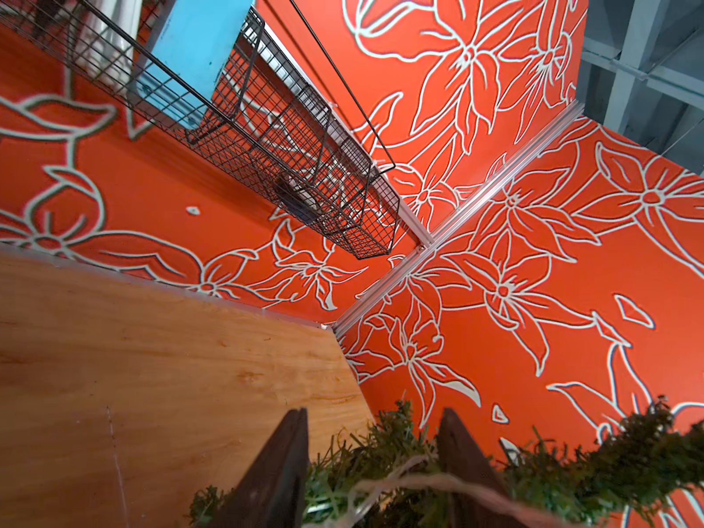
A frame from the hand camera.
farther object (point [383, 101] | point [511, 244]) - Point [511, 244]
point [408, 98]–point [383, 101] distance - 55 mm
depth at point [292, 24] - 379 mm
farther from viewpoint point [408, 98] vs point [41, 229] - Point [408, 98]
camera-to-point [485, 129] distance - 687 mm
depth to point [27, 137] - 352 mm
